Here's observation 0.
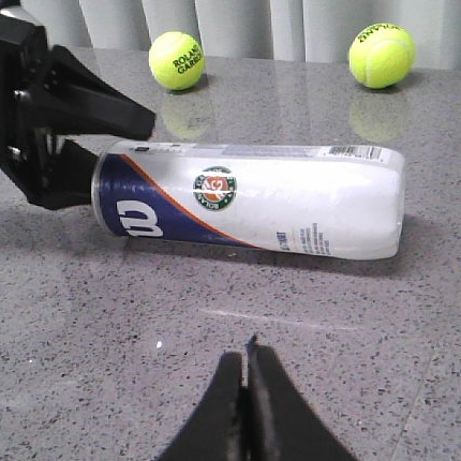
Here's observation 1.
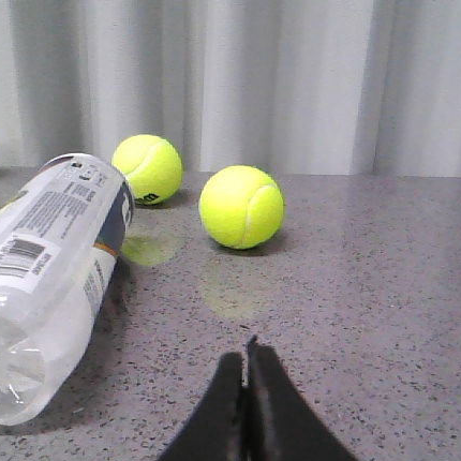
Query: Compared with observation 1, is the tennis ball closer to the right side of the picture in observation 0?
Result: Yes.
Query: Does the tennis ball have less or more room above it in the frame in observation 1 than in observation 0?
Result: More.
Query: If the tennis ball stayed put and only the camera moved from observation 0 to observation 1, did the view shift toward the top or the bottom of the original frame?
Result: The top.
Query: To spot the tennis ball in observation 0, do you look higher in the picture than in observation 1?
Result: Yes.
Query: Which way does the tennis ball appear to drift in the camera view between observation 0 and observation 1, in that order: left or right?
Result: Left.
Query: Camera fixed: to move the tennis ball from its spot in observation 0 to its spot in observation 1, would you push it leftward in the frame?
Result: Yes.
